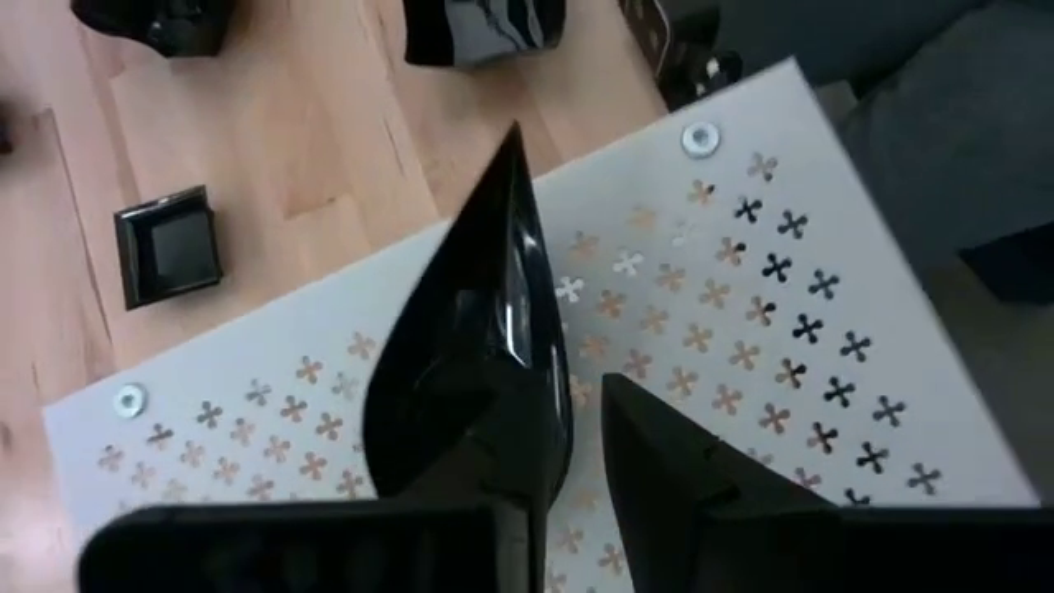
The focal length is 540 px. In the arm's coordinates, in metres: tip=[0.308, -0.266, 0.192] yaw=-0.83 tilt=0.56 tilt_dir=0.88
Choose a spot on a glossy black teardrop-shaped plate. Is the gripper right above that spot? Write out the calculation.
Glossy black teardrop-shaped plate: at (470, 330)
Spot straight below the gripper: (581, 397)
Gap right in the picture ≈ -0.025 m
Gap up in the picture ≈ 0.015 m
Picture right, in the arm's axes = (cos(yaw), sin(yaw)) = (cos(-0.83), sin(-0.83)) = (0.675, -0.738)
Picture up, in the arm's axes = (-sin(yaw), cos(yaw)) = (0.738, 0.675)
Move = gap right * picture right + gap up * picture up = -0.025 * (0.675, -0.738) + 0.015 * (0.738, 0.675) = (-0.006, 0.029) m
New position = tip + move = (0.308, -0.266) + (-0.006, 0.029) = (0.302, -0.237) m
Distance to move = sqrt((-0.006)^2 + 0.029^2) = 0.030 m
Lined up (within 0.02 m)? 0.030 >= 0.02, so no
